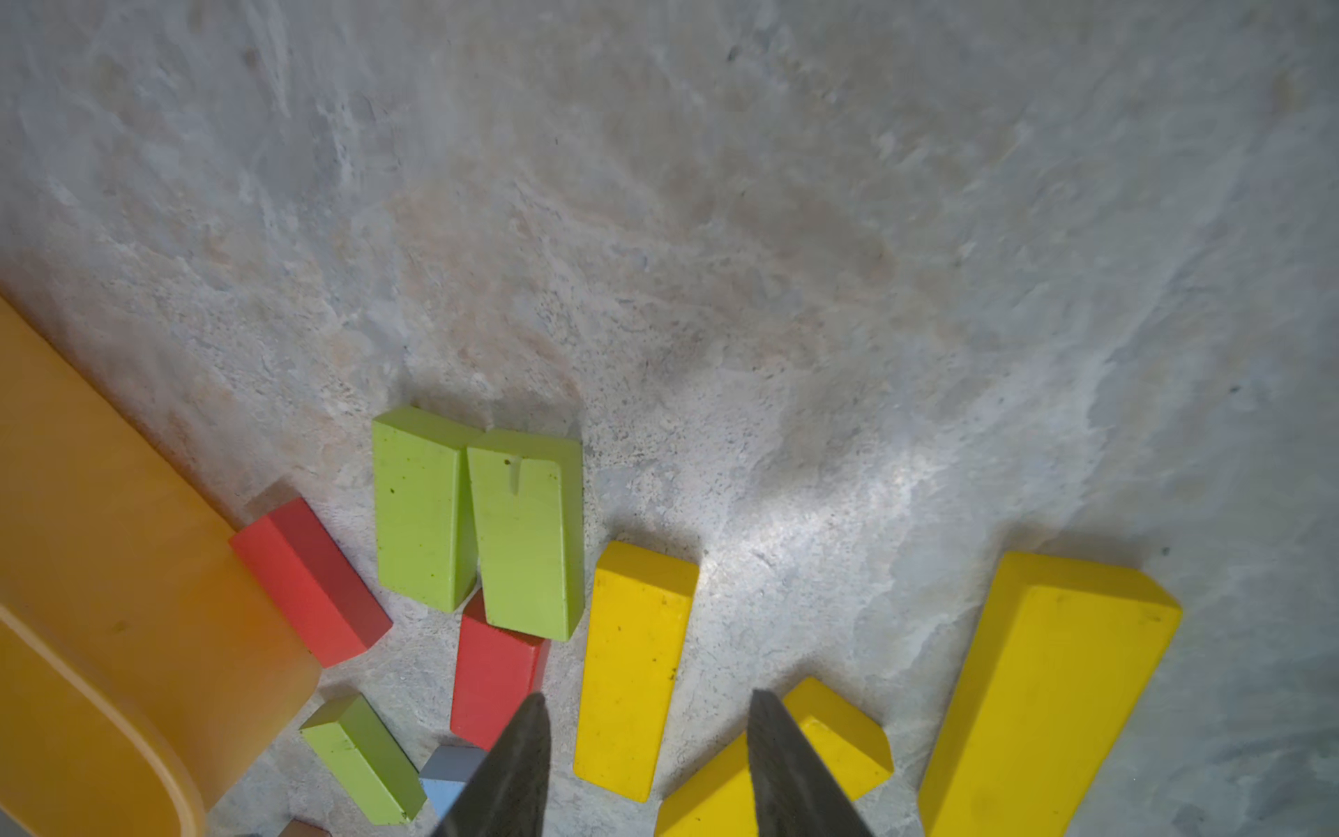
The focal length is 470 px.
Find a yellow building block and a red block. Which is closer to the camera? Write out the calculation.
Yellow building block: pixel (644, 582), depth ≈ 13.6 cm
Red block: pixel (286, 547), depth ≈ 17.2 cm
Comparison: 13.6 < 17.2
Answer: yellow building block
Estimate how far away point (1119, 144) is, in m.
0.088
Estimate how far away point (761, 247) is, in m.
0.111
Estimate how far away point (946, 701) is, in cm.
14.0
